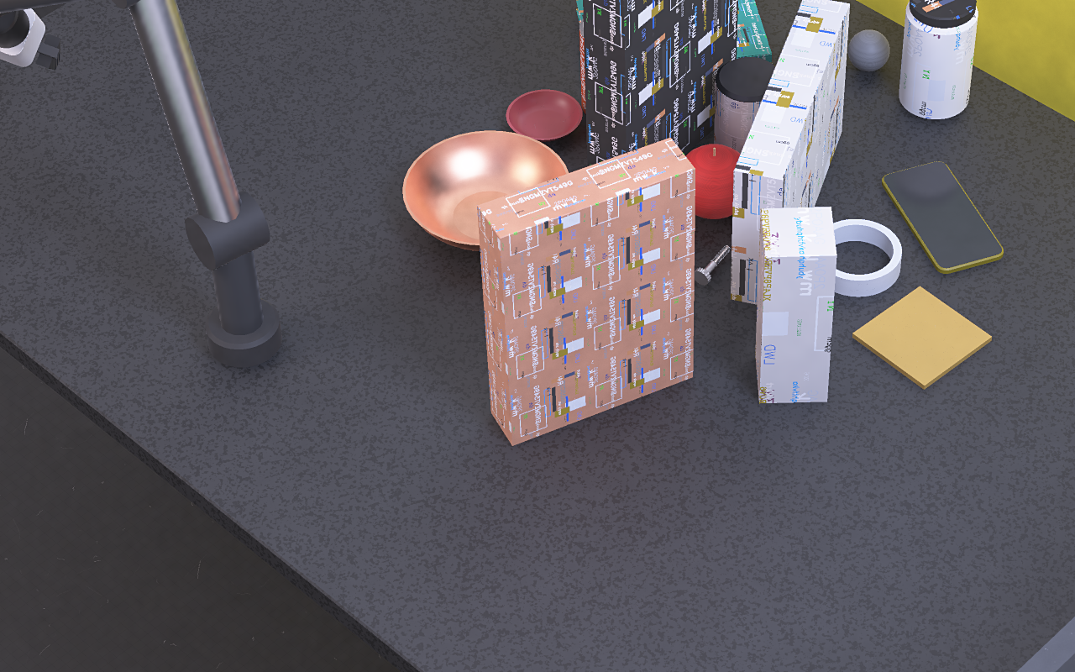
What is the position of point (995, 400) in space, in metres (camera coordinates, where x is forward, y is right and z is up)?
(2.699, 0.464, -0.065)

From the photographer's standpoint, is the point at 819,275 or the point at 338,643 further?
the point at 338,643

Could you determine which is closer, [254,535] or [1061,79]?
[254,535]

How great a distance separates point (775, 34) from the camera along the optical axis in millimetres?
3111

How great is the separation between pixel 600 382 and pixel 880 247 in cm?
38.2

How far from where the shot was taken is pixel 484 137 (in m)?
2.940

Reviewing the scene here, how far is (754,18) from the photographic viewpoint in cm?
310.7

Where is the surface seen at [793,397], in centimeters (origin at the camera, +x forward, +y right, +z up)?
(270.0, 25.9, -6.3)

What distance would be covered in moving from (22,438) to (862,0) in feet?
4.161

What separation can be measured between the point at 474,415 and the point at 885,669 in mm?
509

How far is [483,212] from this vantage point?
2.493 m

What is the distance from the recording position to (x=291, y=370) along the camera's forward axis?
2761 millimetres

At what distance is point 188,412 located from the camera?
8.942 ft

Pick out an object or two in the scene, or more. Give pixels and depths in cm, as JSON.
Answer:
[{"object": "phone", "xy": [942, 217], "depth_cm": 287.5}]

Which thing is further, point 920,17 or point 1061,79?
point 1061,79

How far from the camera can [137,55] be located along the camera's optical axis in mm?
3122

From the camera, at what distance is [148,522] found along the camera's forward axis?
3502 millimetres

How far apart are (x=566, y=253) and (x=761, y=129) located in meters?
0.310
